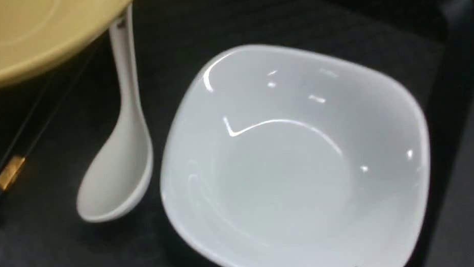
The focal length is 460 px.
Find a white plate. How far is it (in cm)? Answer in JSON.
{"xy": [291, 167], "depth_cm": 26.2}
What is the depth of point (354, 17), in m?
0.306
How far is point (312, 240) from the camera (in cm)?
24.3
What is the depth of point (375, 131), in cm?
25.2
